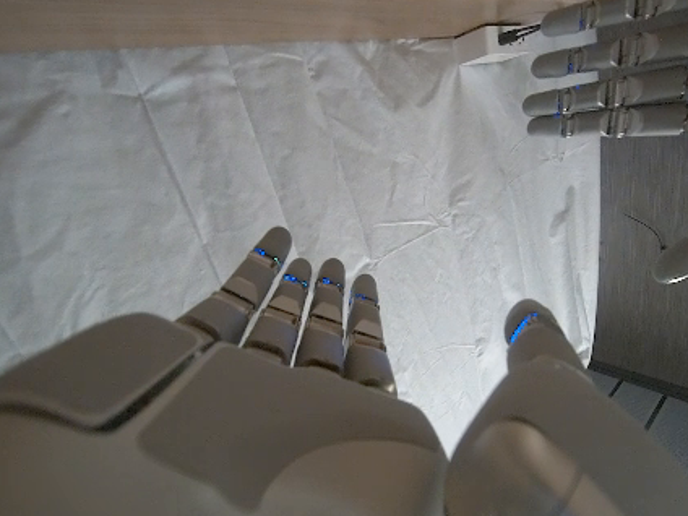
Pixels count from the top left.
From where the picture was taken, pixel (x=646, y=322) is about 158.4 centimeters away.
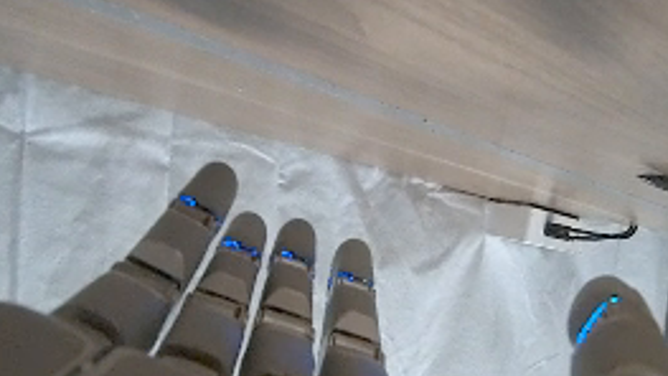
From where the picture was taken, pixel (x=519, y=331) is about 75.8 centimeters away.
